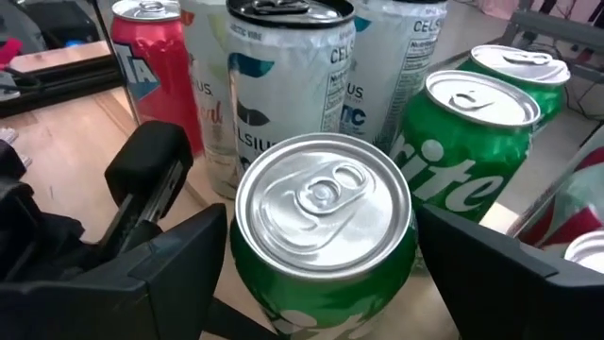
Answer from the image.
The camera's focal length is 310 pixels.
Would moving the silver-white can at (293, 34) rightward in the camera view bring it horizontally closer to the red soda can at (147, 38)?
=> no
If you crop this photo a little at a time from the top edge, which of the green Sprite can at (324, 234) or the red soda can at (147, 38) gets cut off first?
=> the red soda can
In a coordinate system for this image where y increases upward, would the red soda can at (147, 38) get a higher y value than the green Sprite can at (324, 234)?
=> yes
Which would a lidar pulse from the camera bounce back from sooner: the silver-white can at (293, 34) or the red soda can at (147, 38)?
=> the silver-white can
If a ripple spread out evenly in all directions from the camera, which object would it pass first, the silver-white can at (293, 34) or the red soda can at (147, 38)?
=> the silver-white can
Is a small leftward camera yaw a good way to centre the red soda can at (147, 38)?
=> yes
